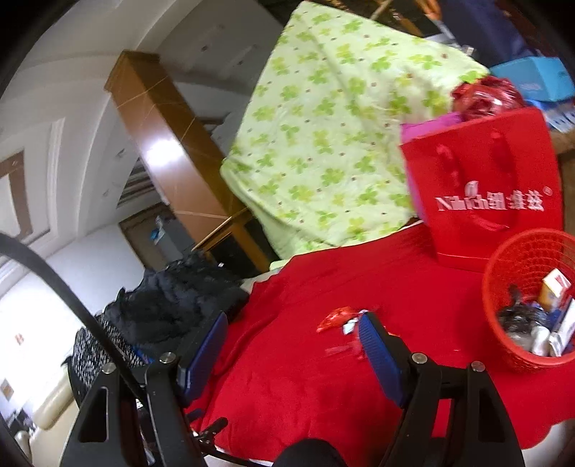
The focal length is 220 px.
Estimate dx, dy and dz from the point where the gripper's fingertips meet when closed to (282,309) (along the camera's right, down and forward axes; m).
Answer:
(-0.037, 0.196, 0.751)

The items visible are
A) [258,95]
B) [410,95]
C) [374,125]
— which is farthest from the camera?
[258,95]

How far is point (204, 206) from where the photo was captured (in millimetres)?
1264

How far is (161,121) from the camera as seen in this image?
1059 millimetres

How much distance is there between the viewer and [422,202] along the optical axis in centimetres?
45.3

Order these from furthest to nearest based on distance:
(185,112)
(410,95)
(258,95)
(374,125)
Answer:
(185,112)
(258,95)
(374,125)
(410,95)

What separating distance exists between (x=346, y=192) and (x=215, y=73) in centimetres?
295.5

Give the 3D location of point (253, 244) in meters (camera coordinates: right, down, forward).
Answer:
(-0.231, -0.053, 1.324)

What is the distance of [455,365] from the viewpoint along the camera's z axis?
27.0 cm

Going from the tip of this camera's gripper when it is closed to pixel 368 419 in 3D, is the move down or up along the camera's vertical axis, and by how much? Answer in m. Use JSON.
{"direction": "down", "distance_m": 0.261}

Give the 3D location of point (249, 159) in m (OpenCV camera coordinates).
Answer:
(-0.260, -0.575, 1.259)

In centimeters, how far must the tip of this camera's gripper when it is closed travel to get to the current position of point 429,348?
37.3

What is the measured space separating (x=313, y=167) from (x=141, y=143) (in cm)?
124.8

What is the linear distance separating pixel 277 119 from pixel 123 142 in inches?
99.72

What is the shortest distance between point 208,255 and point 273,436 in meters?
1.23

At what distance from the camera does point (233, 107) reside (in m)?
3.39

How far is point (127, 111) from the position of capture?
1.06 metres

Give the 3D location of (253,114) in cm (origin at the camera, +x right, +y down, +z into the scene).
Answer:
(-22.8, -84.2, 113.6)

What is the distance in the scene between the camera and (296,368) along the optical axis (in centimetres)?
53.2

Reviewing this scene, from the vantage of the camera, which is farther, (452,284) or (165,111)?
(165,111)

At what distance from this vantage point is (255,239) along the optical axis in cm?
135.6

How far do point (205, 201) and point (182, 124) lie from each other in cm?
61.1

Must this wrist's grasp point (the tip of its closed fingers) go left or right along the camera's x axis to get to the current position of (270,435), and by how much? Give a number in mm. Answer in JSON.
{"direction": "left", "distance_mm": 50}

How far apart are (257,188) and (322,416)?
119.1cm

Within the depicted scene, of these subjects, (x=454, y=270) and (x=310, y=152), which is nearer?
(x=454, y=270)

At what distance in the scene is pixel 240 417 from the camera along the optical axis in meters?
0.47
